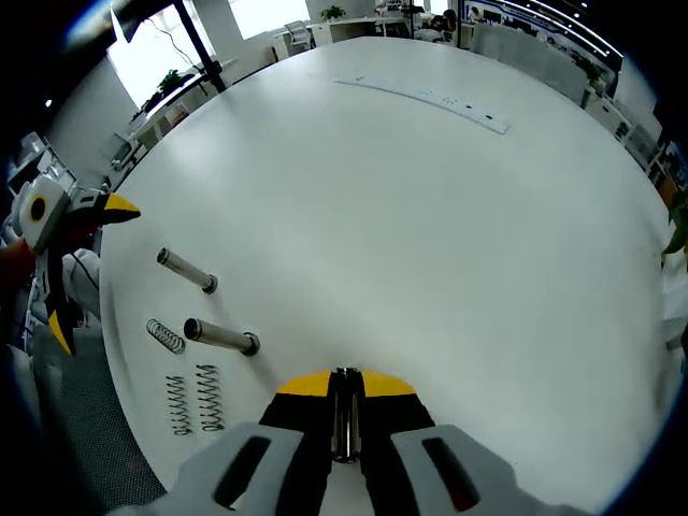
Depth reading at point <313, 350>?
Options: 284 mm | 594 mm | 136 mm
136 mm
For this photo, is point <233, 345> or point <424, 137> closer to the camera?
Options: point <233, 345> | point <424, 137>
point <233, 345>
depth of point <160, 311>
Options: 75 mm | 112 mm | 51 mm | 167 mm
167 mm
Along the viewing direction, how far away is point <273, 145>?
Options: 144 mm | 237 mm
237 mm
